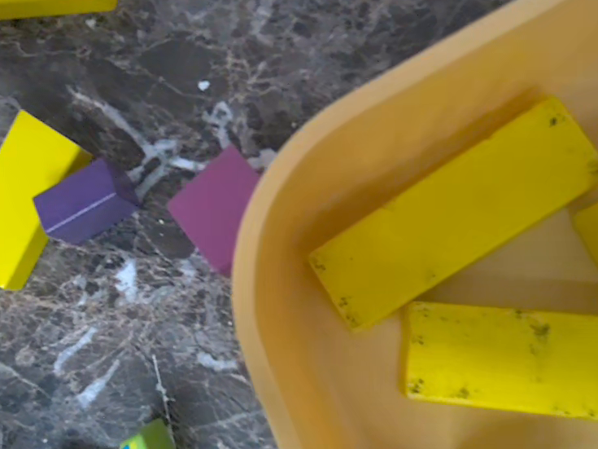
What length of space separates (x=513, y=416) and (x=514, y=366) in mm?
24

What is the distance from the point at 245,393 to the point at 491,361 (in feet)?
0.272

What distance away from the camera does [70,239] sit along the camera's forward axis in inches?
7.78

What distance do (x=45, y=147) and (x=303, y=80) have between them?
0.102 m

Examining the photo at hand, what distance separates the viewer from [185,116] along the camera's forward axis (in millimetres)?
216

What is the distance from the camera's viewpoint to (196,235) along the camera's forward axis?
0.180 meters

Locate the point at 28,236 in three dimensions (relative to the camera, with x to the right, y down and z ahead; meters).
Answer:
(-0.105, 0.004, 0.196)

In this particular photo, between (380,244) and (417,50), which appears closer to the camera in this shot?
(380,244)

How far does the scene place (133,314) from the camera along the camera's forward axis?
0.677ft

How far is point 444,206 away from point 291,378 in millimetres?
75

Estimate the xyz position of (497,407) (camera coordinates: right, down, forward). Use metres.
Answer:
(0.059, 0.054, 0.185)

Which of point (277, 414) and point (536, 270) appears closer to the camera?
point (277, 414)

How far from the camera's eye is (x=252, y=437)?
200mm

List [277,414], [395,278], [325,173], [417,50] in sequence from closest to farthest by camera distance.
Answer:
1. [277,414]
2. [325,173]
3. [395,278]
4. [417,50]

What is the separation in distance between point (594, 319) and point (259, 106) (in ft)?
0.419

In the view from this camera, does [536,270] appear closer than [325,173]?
No

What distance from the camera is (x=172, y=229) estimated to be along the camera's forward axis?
8.29 inches

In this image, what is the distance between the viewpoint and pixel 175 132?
0.216m

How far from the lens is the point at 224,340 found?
205 mm

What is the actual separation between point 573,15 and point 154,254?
145 millimetres

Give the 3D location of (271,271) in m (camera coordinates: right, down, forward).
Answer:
(-0.009, 0.013, 0.162)

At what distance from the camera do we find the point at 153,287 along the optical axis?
0.682ft

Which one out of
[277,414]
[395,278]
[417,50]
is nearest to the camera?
[277,414]
